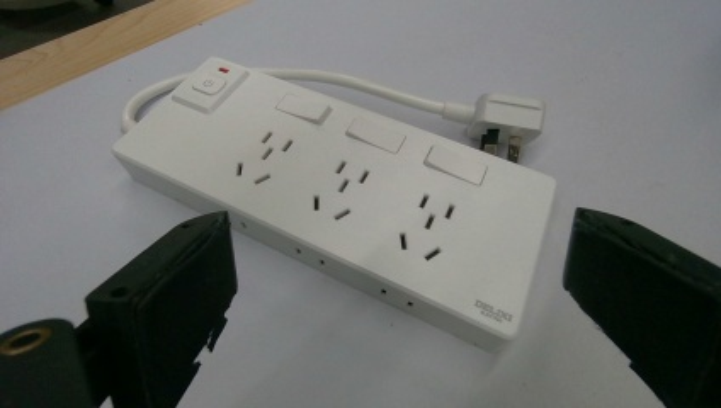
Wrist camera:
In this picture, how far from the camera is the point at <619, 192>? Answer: The point at <619, 192> sits about 20.6 centimetres away.
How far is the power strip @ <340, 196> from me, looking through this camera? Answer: The camera is 17.5 centimetres from the power strip @ <340, 196>.
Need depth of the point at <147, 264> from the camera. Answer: Depth: 6.8 centimetres.
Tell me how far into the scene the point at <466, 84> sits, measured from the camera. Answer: I'd estimate 25.3 centimetres.
